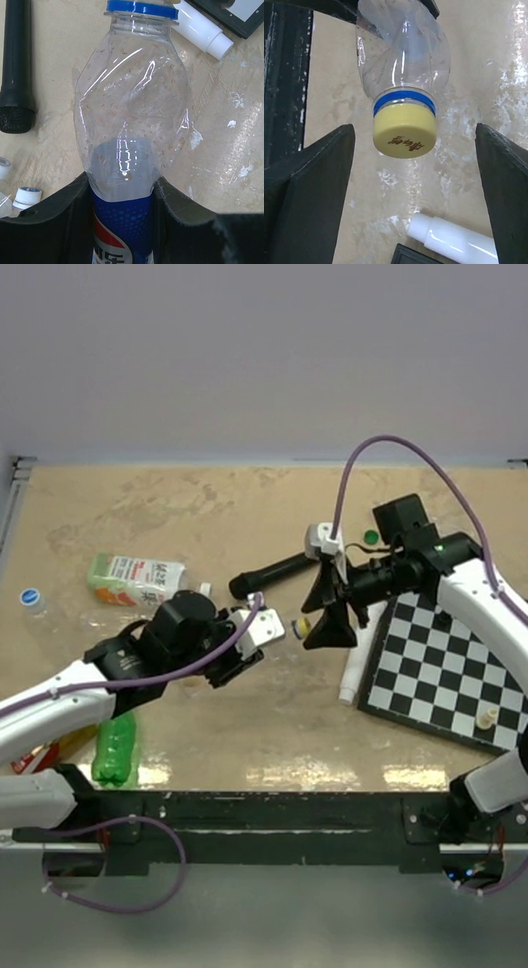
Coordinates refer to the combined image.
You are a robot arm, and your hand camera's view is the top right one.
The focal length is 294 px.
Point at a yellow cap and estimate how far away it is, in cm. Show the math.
Pixel: (404, 129)
Edges: (373, 128), (437, 128)
Size in the image = 437 - 373 = 64 px
Actual size ≈ 2.8 cm
Depth = focal length * actual size / size in the image = 294 * 2.8 / 64 = 12.9 cm
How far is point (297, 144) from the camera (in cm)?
37.3
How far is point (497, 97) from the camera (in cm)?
32.7
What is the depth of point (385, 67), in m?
0.144
